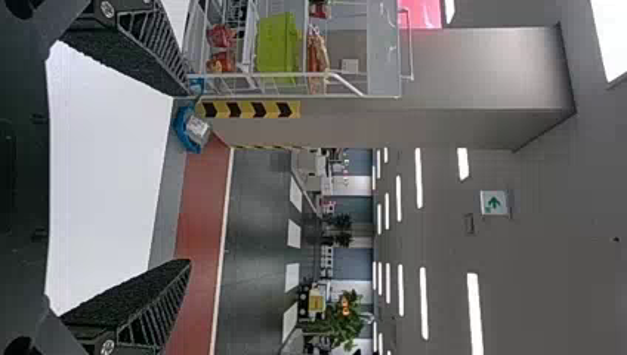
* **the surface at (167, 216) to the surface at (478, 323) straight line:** 3.6 metres
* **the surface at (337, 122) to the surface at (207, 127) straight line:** 1.0 metres
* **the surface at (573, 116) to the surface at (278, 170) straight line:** 4.4 metres
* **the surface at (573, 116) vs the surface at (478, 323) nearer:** the surface at (573, 116)
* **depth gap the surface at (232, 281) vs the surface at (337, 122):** 0.9 metres
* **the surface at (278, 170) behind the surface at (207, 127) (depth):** 3.5 metres
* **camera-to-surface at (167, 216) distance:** 2.2 metres
